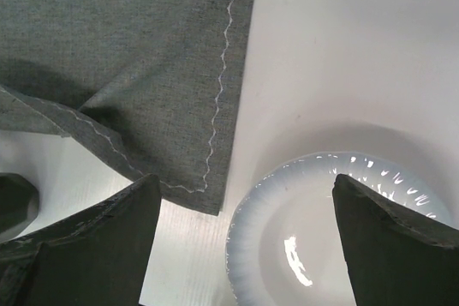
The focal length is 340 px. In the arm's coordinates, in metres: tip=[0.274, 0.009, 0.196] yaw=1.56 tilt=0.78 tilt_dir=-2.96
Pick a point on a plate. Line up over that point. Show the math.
Plate: at (286, 265)
Going straight down, the gripper lands at: (280, 135)
Error right in the image ≈ 0.008 m
Error up in the image ≈ -0.133 m
Image right, in the arm's axes = (cos(yaw), sin(yaw)) = (cos(1.56), sin(1.56)) = (0.011, 1.000)
Image up, in the arm's axes = (-sin(yaw), cos(yaw)) = (-1.000, 0.011)
Move = error right × image right + error up × image up = 0.008 × (0.011, 1.000) + (-0.133) × (-1.000, 0.011) = (0.133, 0.007) m
Target = tip + move = (0.274, 0.009) + (0.133, 0.007) = (0.407, 0.016) m
Distance to move = √(0.133² + 0.007²) = 0.133 m
Lined up before the move (within 0.02 m)? 0.133 ≥ 0.02, so no
